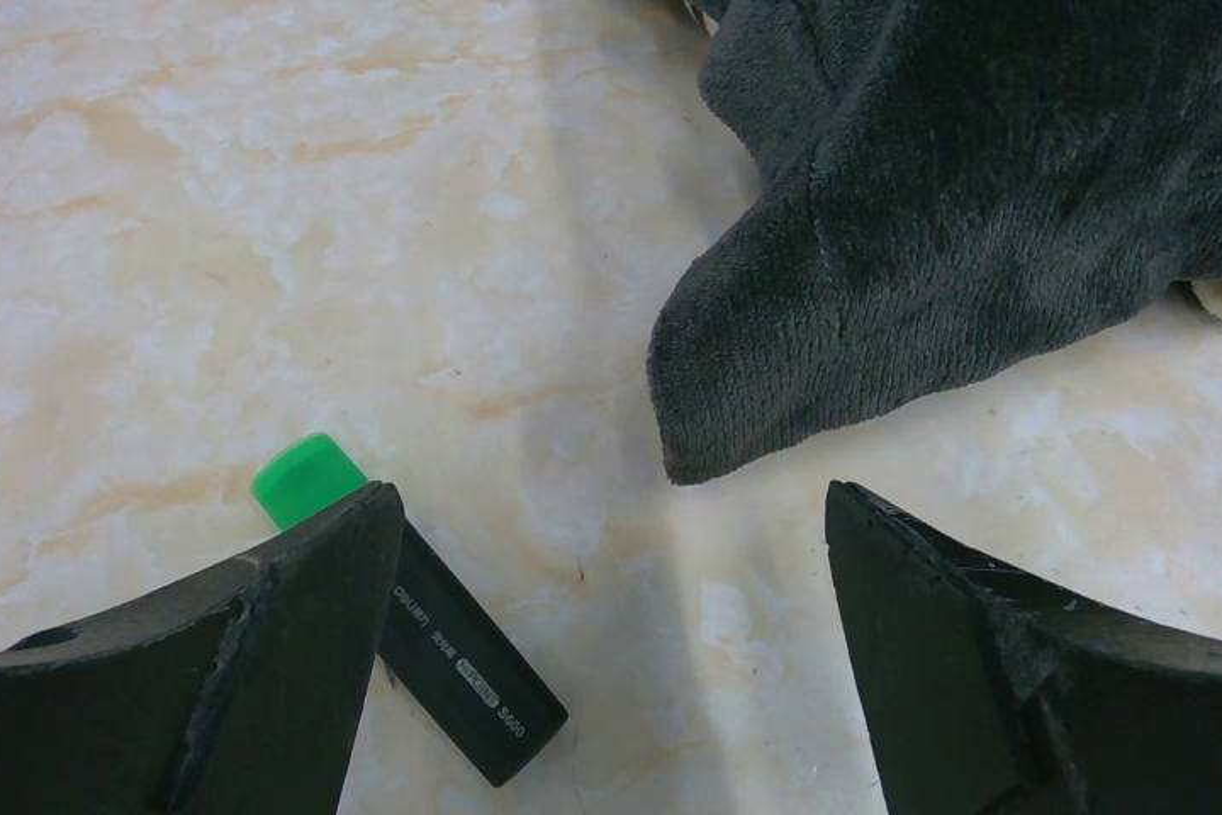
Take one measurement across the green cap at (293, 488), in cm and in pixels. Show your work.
Real size ≈ 2.5 cm
Edges: (264, 508), (344, 454)
Apparent size = √((344 − 264)² + (508 − 454)²) = 97 px
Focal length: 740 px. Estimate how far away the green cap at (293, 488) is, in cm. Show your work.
Depth = focal length × real size / apparent size = 740 × 2.5 / 97 = 19.1 cm
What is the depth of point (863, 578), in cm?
12.7
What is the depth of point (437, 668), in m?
0.179
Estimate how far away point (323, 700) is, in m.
0.110
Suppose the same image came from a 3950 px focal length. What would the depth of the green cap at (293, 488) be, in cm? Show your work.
Depth = focal length × real size / apparent size = 3950 × 2.5 / 97 = 101.8 cm
